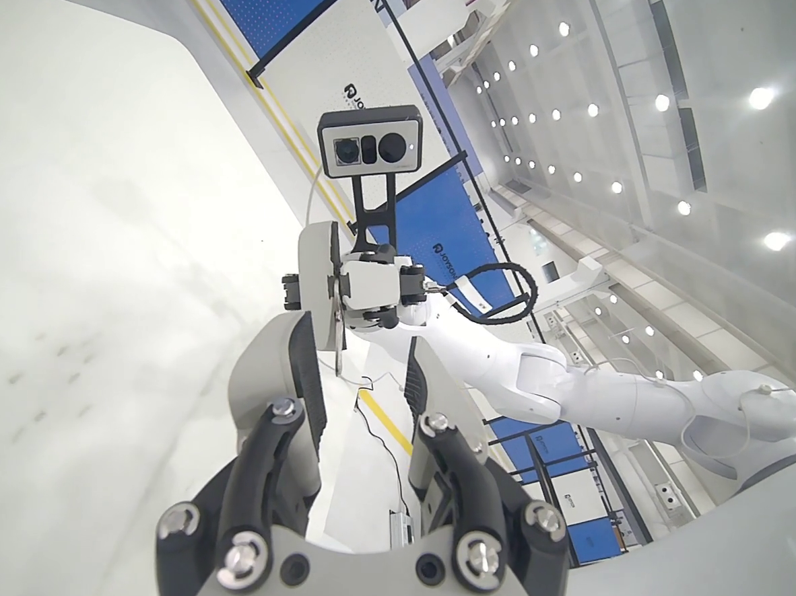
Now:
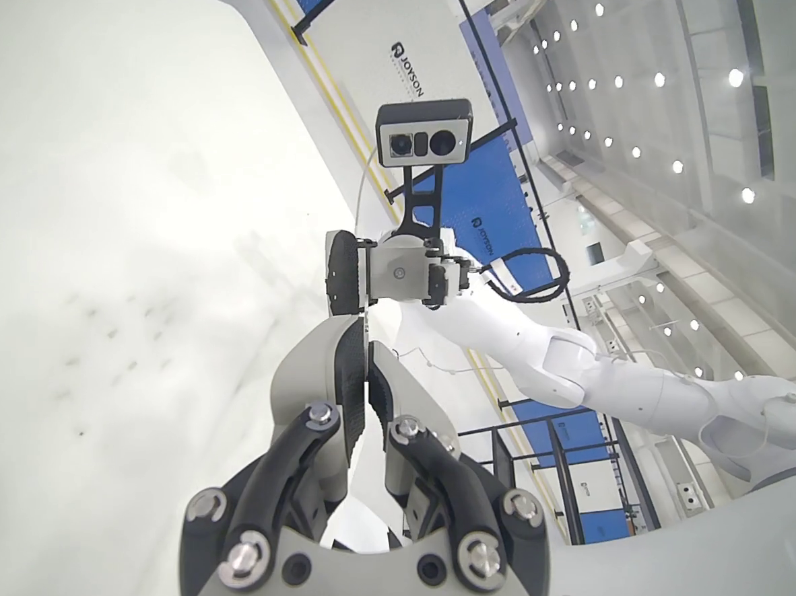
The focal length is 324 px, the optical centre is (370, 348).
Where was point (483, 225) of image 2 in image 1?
[444, 250]
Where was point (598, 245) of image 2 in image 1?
[552, 263]
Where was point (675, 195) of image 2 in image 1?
[617, 213]
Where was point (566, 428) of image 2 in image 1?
[543, 441]
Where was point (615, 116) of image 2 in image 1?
[556, 145]
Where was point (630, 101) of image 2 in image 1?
[568, 131]
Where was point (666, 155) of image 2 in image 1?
[605, 177]
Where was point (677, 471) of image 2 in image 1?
[653, 472]
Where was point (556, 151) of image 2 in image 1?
[505, 180]
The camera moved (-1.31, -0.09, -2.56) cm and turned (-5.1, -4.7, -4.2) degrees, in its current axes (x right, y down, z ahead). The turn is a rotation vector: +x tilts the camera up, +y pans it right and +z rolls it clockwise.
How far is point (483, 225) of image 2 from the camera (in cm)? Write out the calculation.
In image 1: (444, 250)
Lens distortion: small
Without the rotation = (444, 250) rotated by (5.1, 4.7, 4.2) degrees = (484, 222)
Shift in y = 222 - 225 = -3 px, too small to triangulate
Estimated depth ≈ 287.2 cm
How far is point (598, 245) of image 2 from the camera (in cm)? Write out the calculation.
In image 1: (552, 263)
Lens distortion: small
Without the rotation = (552, 263) rotated by (5.1, 4.7, 4.2) degrees = (602, 242)
Shift in x = 602 - 598 = 4 px, too small to triangulate
Estimated depth ≈ 551.9 cm
